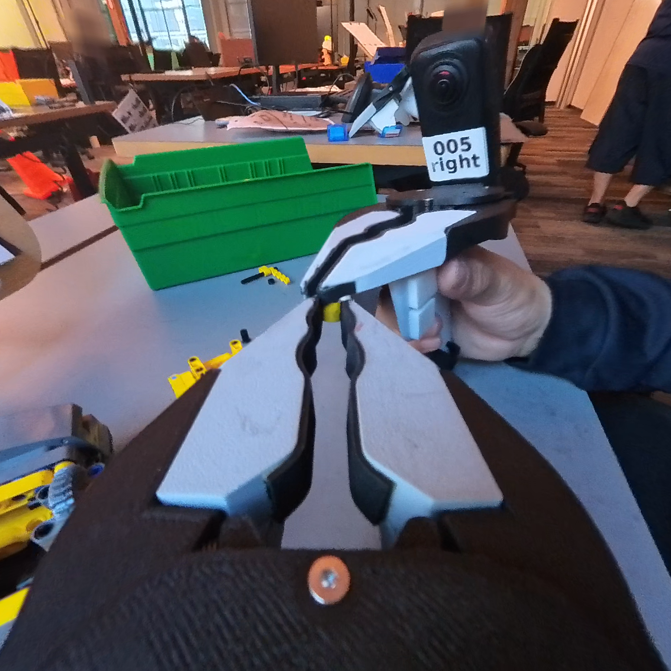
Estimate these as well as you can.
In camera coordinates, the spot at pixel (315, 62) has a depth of 1396 mm.
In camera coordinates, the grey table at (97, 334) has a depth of 325 mm.
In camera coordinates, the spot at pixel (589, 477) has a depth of 205 mm.
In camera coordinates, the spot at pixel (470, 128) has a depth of 207 mm.
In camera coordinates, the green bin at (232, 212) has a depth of 368 mm.
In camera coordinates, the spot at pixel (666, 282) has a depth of 262 mm.
